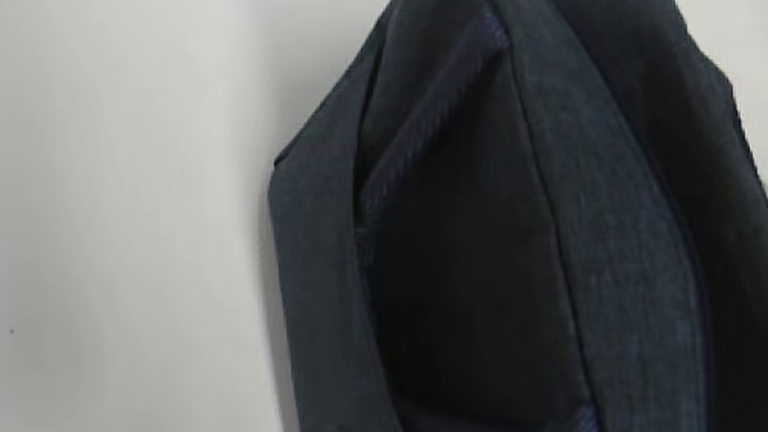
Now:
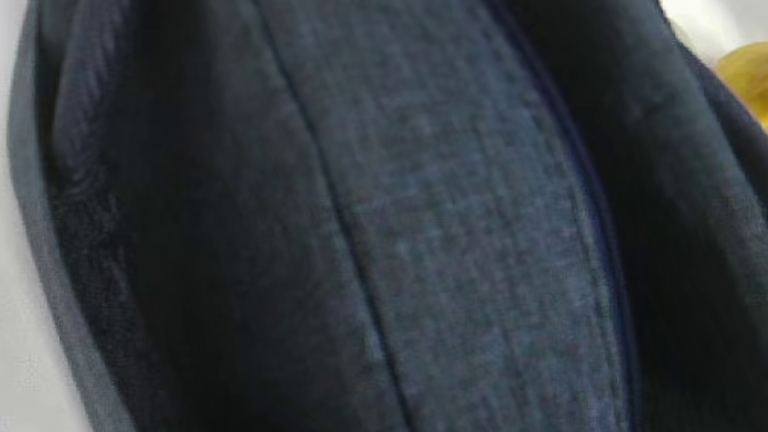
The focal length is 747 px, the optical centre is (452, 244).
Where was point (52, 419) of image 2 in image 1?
[258, 402]
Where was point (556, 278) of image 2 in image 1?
[667, 323]
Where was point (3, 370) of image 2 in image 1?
[232, 360]
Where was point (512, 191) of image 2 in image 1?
[647, 267]
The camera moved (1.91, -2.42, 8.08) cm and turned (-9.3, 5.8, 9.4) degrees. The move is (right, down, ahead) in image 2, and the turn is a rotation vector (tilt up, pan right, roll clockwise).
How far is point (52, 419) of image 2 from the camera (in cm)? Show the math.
In image 1: (258, 402)
Lens distortion: small
Corrected for the turn = (258, 402) rotated by (9.3, -5.8, -9.4) degrees = (200, 317)
Shift in x = 200 - 52 = 148 px
Pixels from centre = 200 - 452 = -252 px
Depth = (focal length × move right - pixels from centre × move ahead) / shift = (747 × 1.91 - (-252) × 8.08) / 148 = (1426.77 - (-2036.16)) / 148 = 3462.93 / 148 = 23.4 cm
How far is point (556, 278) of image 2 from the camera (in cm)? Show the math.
In image 1: (667, 323)
Lens distortion: small
Corrected for the turn = (667, 323) rotated by (9.3, -5.8, -9.4) degrees = (587, 172)
Shift in y = 172 - 278 = -106 px
Pixels from centre = 172 - 244 = -72 px
Depth = (focal length × move down - pixels from centre × move ahead) / shift = (747 × (-2.42) - (-72) × 8.08) / (-106) = (-1807.74 - (-581.76)) / (-106) = -1225.98 / (-106) = 11.6 cm
